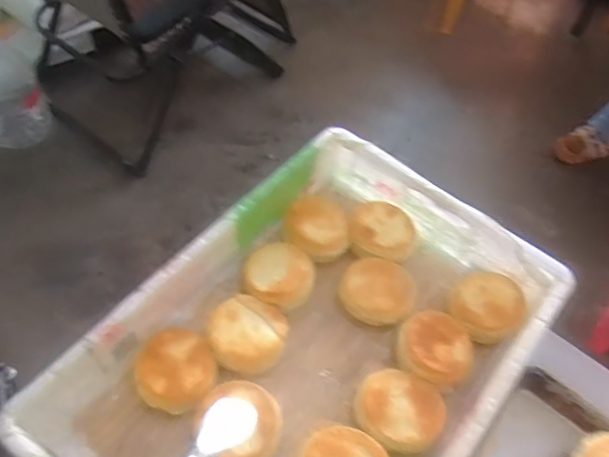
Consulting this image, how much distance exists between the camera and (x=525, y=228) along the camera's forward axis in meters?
1.863

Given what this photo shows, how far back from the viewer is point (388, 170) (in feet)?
2.734

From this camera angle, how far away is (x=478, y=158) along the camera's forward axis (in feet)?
6.890

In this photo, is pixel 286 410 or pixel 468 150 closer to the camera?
pixel 286 410

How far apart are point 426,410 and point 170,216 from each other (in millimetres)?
1399

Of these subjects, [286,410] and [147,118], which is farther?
[147,118]

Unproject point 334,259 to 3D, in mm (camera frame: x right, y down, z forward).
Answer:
(44, 46, 815)

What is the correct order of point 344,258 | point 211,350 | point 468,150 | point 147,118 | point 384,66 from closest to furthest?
point 211,350 → point 344,258 → point 147,118 → point 468,150 → point 384,66

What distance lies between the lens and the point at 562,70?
98.54 inches

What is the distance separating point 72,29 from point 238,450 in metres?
1.701

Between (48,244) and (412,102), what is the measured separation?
1.483 metres

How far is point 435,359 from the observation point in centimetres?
70.6

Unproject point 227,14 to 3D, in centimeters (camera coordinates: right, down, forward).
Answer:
(-26.0, -72.1, 187.4)

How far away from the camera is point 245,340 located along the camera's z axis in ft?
2.333

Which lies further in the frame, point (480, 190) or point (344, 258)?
point (480, 190)

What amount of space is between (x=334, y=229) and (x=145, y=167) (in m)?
1.204

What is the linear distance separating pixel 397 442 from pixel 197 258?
13.13 inches

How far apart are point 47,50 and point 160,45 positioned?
411 mm

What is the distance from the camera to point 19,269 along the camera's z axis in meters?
1.741

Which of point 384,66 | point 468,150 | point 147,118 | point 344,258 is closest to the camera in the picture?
point 344,258

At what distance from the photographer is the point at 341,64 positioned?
2.343 m

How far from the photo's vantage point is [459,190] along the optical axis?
1966mm

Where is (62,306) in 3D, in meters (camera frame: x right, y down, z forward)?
(-0.788, 0.253, 1.822)
